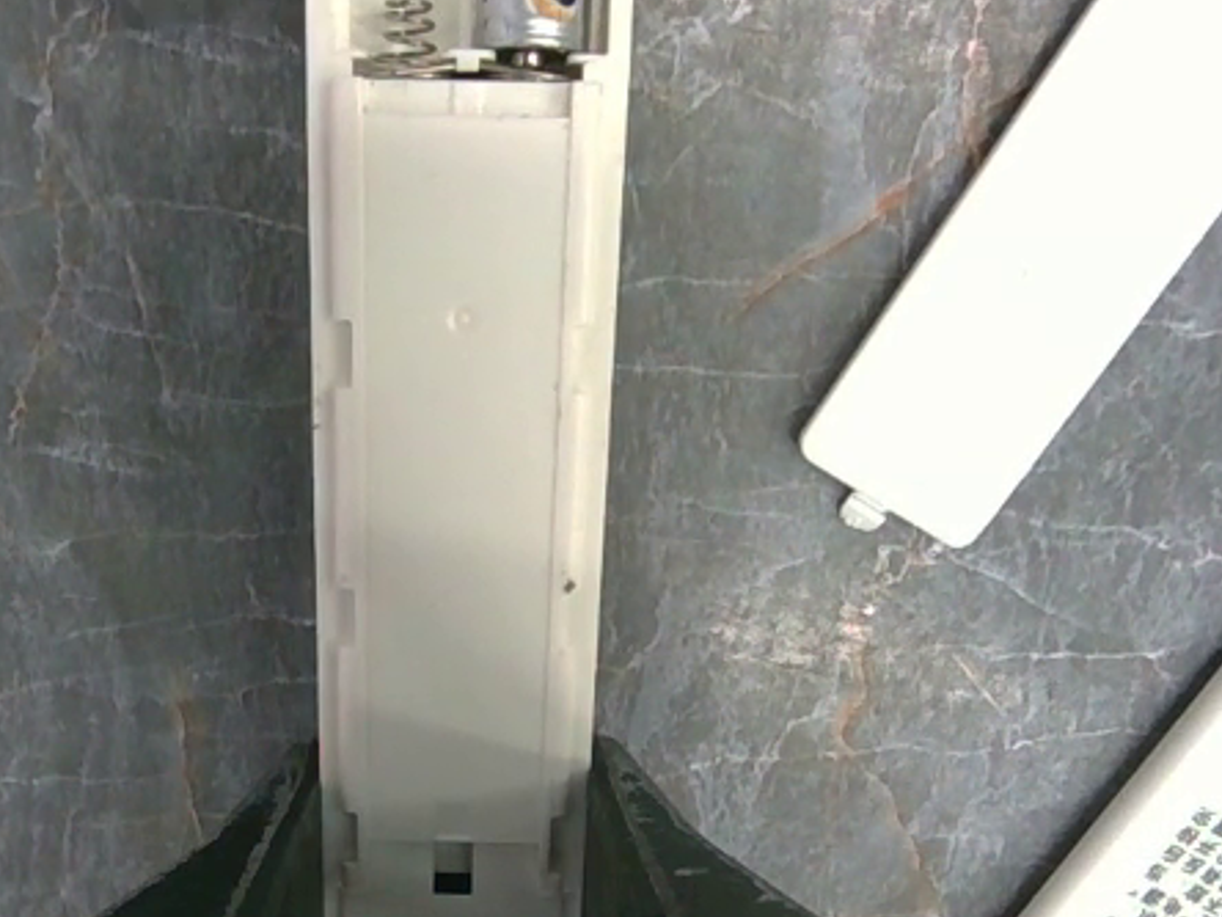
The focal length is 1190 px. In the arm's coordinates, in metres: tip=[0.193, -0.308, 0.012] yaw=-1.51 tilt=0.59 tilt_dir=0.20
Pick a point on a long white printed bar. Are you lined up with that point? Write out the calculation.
Long white printed bar: at (1184, 75)
Going straight down, the gripper lands at: (454, 763)
Gap right in the image ≈ 0.075 m
Gap up in the image ≈ 0.079 m
Image right, in the arm's axes = (cos(yaw), sin(yaw)) = (cos(-1.51), sin(-1.51)) = (0.061, -0.998)
Image up, in the arm's axes = (-sin(yaw), cos(yaw)) = (0.998, 0.061)
Move = gap right × image right + gap up × image up = 0.075 × (0.061, -0.998) + 0.079 × (0.998, 0.061) = (0.083, -0.070) m
Goal = tip + move = (0.193, -0.308) + (0.083, -0.070) = (0.276, -0.378) m
Length of the move = √(0.083² + (-0.070)²) = 0.109 m
Lined up (within 0.02 m)? 0.109 ≥ 0.02, so no
